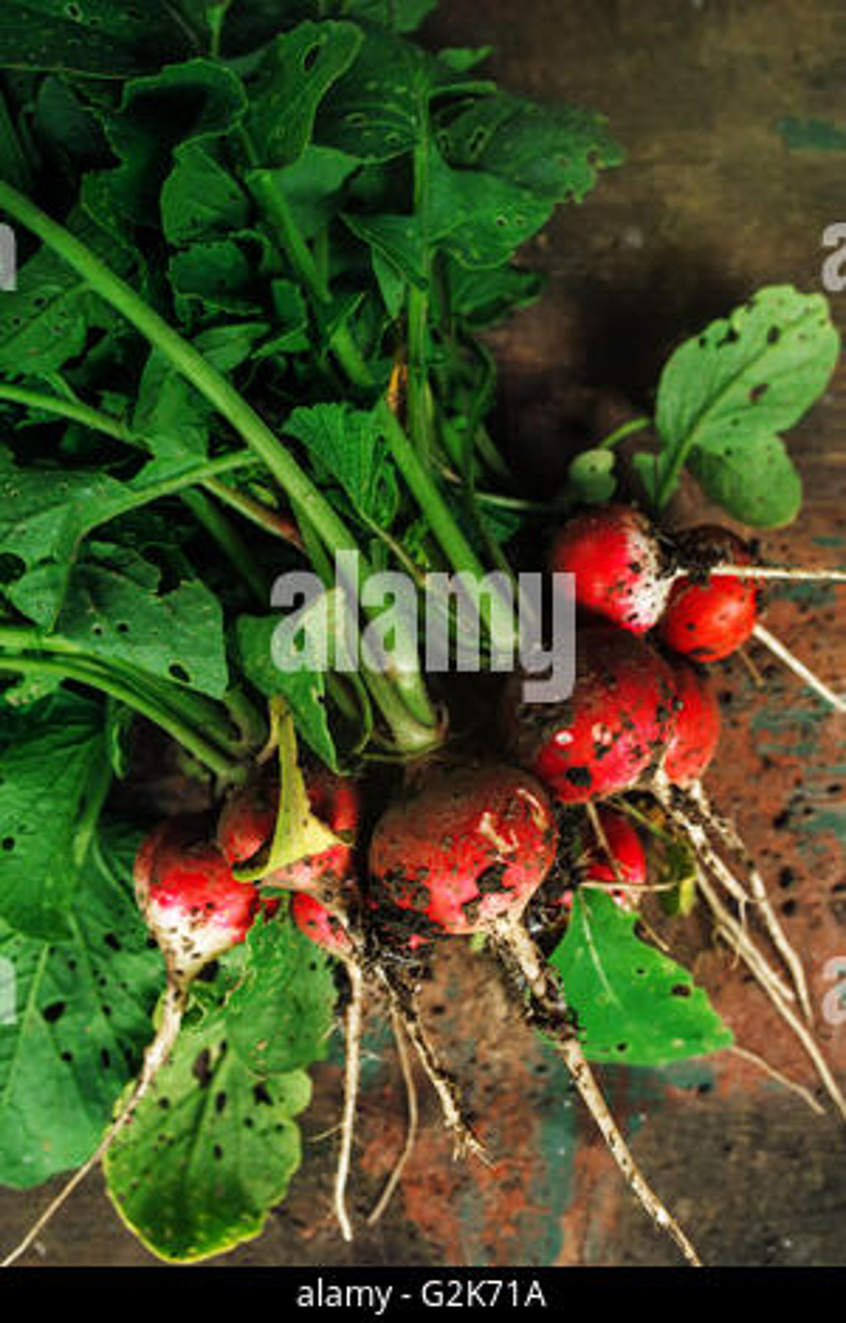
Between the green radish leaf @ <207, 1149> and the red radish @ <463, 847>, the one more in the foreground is the red radish.
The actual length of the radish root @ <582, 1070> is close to 2.8 inches.
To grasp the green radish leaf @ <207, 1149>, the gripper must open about 1.7 inches.
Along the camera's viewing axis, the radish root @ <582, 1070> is 10.6 inches out.
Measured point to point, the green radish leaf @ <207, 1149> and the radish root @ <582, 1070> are 3.4 inches apart.
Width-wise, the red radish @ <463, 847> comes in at 1.4 inches.
